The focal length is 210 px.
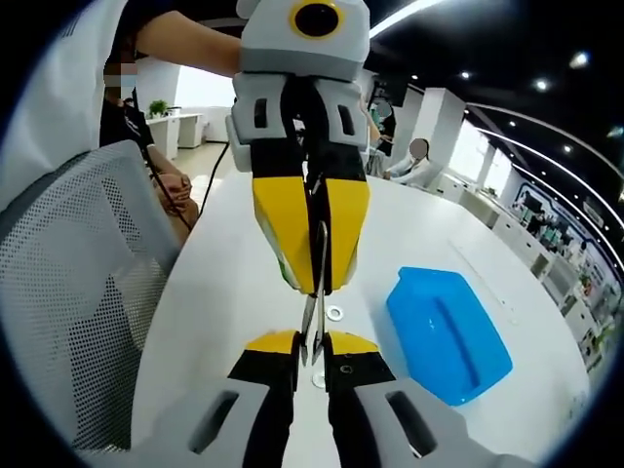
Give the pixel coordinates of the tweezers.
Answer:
(321,302)

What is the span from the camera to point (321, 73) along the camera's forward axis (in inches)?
3.86

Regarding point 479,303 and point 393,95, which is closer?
point 479,303

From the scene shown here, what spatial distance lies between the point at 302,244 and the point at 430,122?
15.161 feet

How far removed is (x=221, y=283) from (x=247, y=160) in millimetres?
163

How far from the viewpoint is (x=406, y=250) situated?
1.204ft

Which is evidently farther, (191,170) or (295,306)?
(191,170)

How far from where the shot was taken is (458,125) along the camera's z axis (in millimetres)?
3103

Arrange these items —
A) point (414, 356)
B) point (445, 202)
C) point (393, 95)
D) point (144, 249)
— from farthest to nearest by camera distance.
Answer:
1. point (393, 95)
2. point (445, 202)
3. point (144, 249)
4. point (414, 356)

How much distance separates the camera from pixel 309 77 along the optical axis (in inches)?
3.93

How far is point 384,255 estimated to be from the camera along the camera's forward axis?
13.02 inches

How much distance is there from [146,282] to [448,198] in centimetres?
363.1

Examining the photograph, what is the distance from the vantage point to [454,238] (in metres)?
0.50

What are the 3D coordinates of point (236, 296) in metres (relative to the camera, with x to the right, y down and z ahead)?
(-0.080, 0.060, 0.197)

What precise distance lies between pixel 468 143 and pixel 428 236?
5394 millimetres

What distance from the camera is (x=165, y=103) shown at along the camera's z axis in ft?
7.33

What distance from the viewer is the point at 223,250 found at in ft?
0.82

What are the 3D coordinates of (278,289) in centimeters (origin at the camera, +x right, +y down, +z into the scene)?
(-3.9, 5.6, 22.1)
